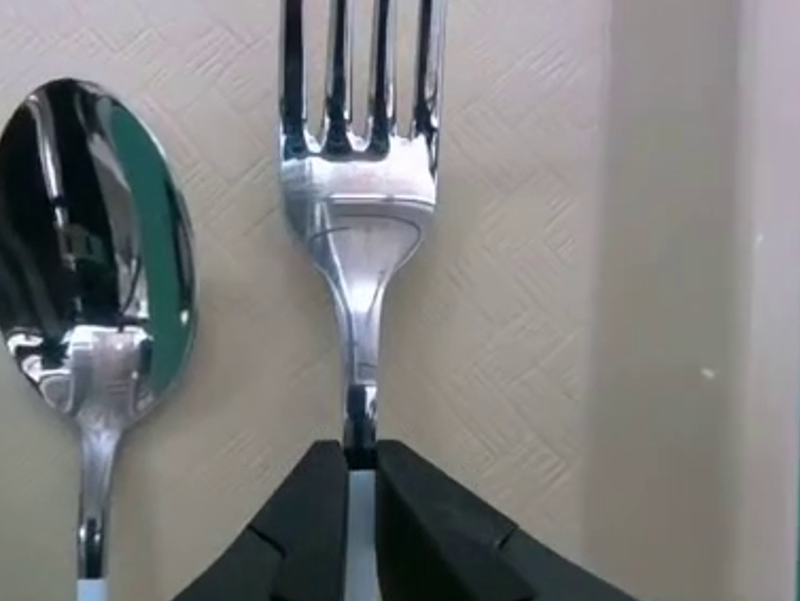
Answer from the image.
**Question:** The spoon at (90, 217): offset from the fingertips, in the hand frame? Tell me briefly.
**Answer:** 0.045m left, 0.039m up and 0.017m forward, relative to the hand.

